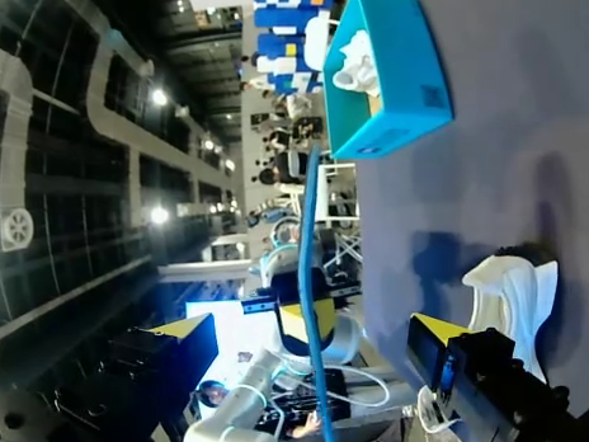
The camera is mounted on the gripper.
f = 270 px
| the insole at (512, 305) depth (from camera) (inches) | 8 |
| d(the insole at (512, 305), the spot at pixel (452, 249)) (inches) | 10 |
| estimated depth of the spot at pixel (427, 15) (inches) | 14 |
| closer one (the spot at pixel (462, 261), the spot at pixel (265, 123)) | spot at pixel (462, 261) |
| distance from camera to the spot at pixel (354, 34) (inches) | 21 |
